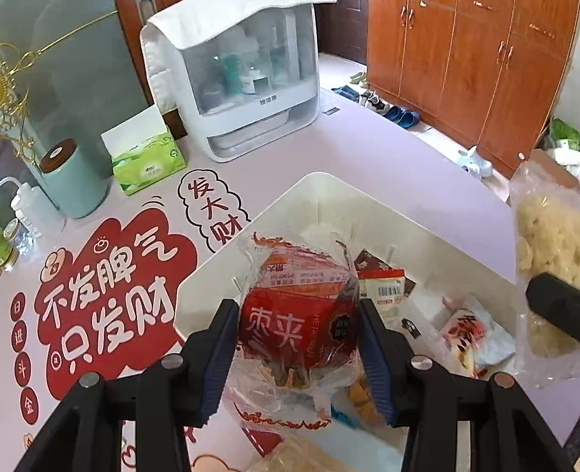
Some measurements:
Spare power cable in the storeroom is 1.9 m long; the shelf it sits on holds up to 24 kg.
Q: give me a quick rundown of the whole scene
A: A black gripper is working over a table with a patterned cloth, above a pale bin of wrapped packets. Behind the bin are a clear-fronted white organiser with a cloth on top and a green and white tissue pack. Wooden cabinets and some shoes on the floor show in the background.
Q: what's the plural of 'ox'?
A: Oxen
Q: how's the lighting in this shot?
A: It's bright and fairly even, enough to see the table and bin clearly.
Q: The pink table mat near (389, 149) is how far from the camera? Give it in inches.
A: 19.4 inches
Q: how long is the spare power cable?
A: The spare power cable is 1.9 m long.
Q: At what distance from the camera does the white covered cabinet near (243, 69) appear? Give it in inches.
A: 15.9 inches
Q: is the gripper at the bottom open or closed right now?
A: It's closed around a wrapped packet.
